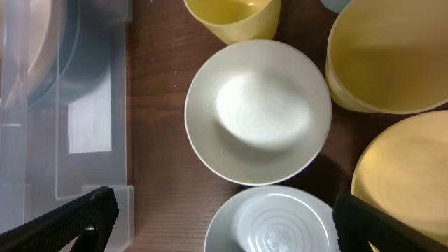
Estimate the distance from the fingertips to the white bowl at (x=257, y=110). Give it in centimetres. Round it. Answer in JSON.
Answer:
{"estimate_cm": 15}
